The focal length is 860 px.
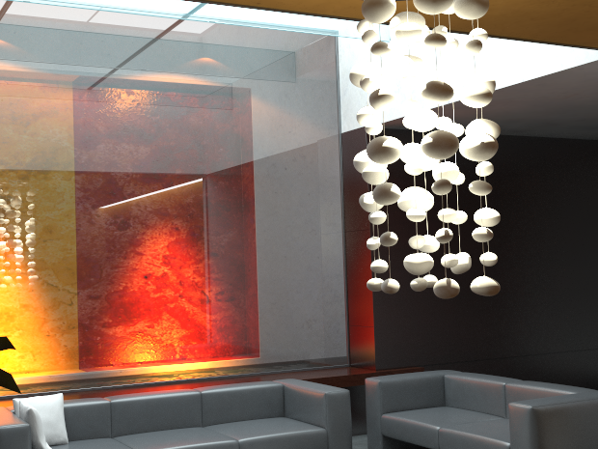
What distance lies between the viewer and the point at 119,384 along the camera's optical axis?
762 centimetres

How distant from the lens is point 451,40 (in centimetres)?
395

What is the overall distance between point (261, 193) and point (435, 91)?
16.7 feet

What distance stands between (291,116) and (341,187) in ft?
3.00

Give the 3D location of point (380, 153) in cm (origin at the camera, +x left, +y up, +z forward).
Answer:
(-33, 29, 351)

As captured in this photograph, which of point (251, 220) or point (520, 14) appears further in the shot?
point (251, 220)

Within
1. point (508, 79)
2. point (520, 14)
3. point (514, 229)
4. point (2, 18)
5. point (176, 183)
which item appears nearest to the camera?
point (520, 14)

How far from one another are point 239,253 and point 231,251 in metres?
0.08

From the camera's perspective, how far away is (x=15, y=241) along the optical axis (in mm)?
7250

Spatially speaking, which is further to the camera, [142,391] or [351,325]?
[351,325]

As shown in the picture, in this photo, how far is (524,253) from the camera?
948 centimetres

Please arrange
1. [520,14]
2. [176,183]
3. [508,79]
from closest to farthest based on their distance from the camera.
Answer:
[520,14], [508,79], [176,183]

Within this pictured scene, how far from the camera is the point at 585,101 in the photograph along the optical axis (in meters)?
7.69

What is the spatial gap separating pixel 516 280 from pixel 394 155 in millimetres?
6261

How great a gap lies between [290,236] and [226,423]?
2.31 m

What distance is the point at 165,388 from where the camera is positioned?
296 inches

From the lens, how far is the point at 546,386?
21.7 feet

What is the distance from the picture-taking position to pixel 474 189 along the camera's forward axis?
359 cm

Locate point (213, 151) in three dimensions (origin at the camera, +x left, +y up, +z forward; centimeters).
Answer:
(83, 71, 824)

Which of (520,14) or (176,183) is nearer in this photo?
(520,14)

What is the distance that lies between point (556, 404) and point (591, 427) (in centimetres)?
34

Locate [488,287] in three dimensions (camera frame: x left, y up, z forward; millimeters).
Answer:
(-771, -256, 3543)

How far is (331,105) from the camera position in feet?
29.3
